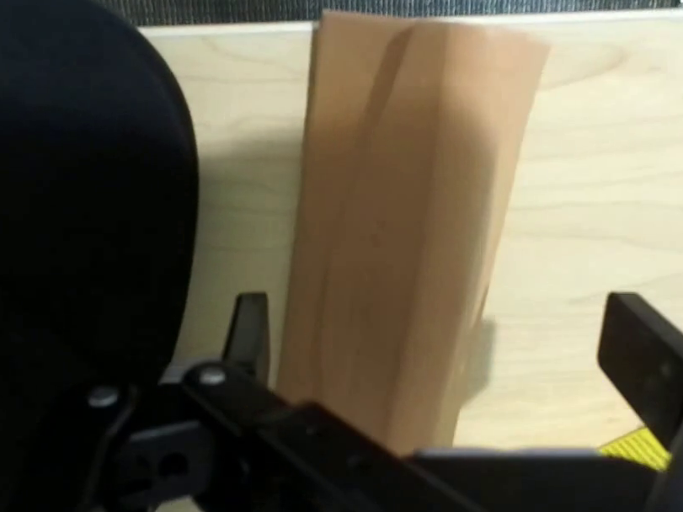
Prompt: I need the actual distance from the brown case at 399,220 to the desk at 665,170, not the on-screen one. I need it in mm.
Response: 121 mm

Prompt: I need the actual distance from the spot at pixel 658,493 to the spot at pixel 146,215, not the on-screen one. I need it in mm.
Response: 144 mm

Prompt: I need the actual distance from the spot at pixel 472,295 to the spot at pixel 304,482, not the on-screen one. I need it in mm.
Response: 93 mm

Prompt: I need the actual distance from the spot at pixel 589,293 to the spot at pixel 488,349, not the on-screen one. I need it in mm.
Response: 44 mm

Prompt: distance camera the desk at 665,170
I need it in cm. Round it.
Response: 22 cm

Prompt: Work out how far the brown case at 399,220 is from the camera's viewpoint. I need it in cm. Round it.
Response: 16 cm

